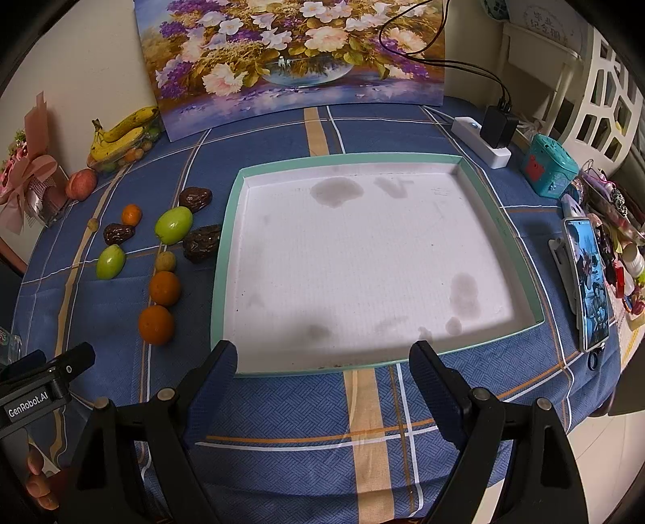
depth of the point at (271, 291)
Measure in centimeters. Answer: 22.1
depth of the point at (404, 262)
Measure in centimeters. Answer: 22.6
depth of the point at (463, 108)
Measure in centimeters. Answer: 40.1
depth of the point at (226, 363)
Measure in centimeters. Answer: 9.5
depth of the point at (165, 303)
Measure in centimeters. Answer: 21.0
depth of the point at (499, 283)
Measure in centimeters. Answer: 20.7
